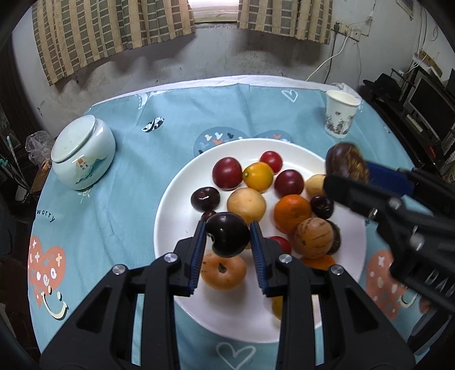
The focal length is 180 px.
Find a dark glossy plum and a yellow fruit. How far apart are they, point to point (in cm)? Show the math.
Dark glossy plum: pixel (227, 238), depth ≈ 10.9 cm
Yellow fruit: pixel (258, 176), depth ≈ 20.1 cm
Offset across the image ≈ 5.5 cm
Depth offset = 20.1 − 10.9 = 9.2 cm
Total distance = √(offset across the image² + depth offset²) = √(5.5² + 9.2²) = 10.7 cm
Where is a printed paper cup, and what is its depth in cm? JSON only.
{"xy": [340, 114], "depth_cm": 25.7}
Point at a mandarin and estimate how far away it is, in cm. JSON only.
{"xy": [292, 213], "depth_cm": 17.4}
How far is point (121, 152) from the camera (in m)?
0.274
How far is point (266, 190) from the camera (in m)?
0.213
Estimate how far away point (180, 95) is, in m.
0.365
